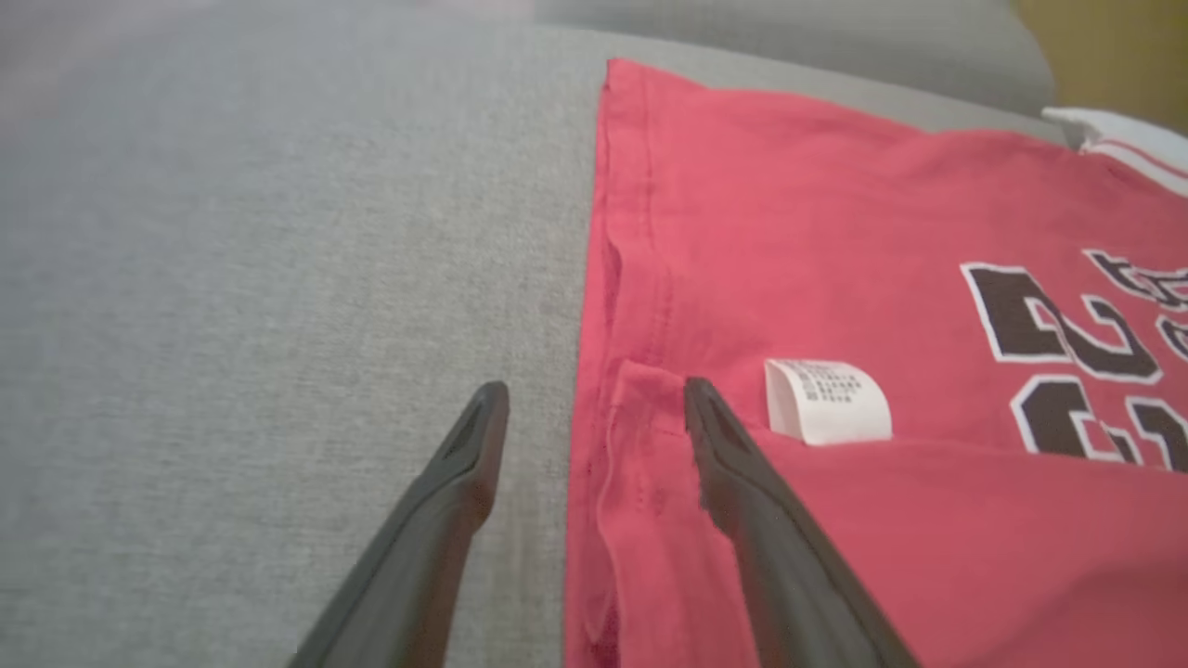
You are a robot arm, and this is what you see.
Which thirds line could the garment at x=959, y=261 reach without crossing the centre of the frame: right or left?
right
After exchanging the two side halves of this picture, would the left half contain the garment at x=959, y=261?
yes
